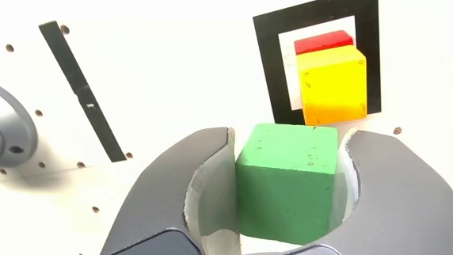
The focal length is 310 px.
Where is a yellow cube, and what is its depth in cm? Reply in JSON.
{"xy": [332, 85], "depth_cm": 19.6}
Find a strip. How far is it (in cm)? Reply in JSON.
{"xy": [81, 89], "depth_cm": 30.8}
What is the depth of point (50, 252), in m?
0.45
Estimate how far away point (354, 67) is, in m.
0.19
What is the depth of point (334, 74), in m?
0.19
